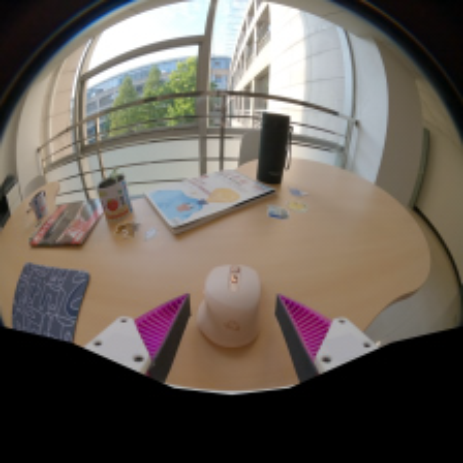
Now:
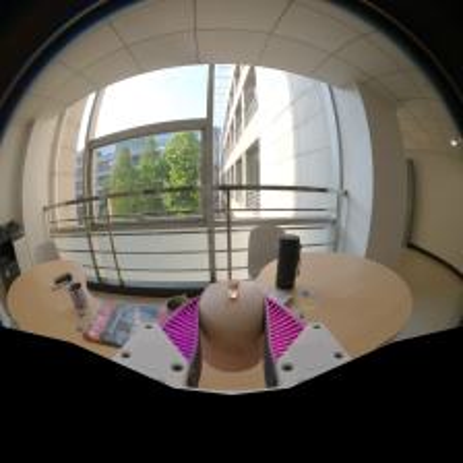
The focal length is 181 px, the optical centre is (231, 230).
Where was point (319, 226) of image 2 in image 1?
[325, 148]
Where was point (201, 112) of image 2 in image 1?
[200, 30]
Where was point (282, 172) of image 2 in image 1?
[289, 90]
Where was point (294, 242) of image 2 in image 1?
[282, 120]
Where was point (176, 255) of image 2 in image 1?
[165, 164]
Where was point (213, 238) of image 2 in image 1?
[205, 145]
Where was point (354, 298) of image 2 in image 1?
[361, 216]
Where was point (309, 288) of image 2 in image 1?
[300, 188]
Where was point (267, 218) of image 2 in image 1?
hidden
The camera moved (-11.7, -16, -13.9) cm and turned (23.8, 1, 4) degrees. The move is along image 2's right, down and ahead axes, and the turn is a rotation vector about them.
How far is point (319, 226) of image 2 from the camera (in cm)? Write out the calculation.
Same point in image 1: (325, 148)
Lens distortion: too large to triangulate
Depth by eye: about 203.0 cm
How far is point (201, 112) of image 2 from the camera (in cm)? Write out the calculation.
Same point in image 1: (200, 30)
Lens distortion: too large to triangulate
Depth by eye: about 159.7 cm
